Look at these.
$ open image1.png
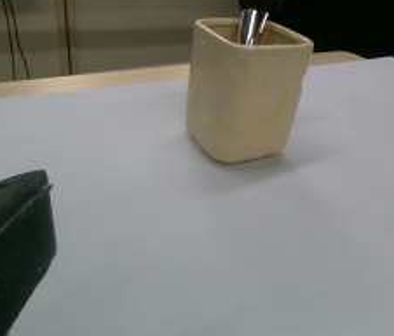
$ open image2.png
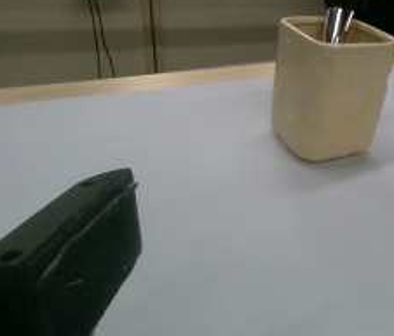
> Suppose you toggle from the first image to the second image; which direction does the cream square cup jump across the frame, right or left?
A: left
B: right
B: right
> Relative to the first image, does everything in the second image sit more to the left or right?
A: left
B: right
B: right
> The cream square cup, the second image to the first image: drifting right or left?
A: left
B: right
A: left
